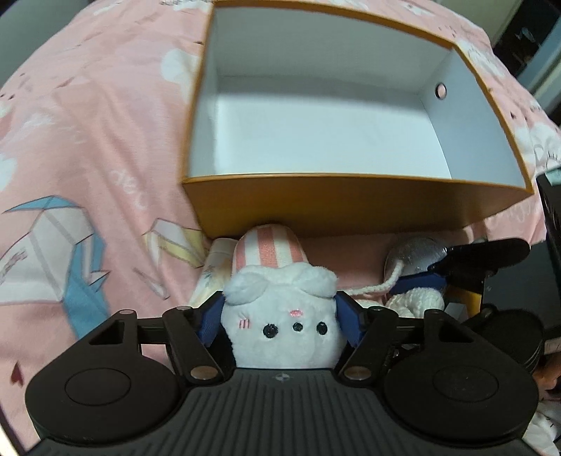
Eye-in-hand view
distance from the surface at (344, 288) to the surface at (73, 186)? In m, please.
0.244 meters.
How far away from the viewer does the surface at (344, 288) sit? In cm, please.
23.1 centimeters.
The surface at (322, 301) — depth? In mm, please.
133 millimeters.
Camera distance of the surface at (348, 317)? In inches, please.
4.5 inches.
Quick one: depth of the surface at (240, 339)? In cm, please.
12.0 centimeters.
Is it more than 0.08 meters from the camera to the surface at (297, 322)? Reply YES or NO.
YES.
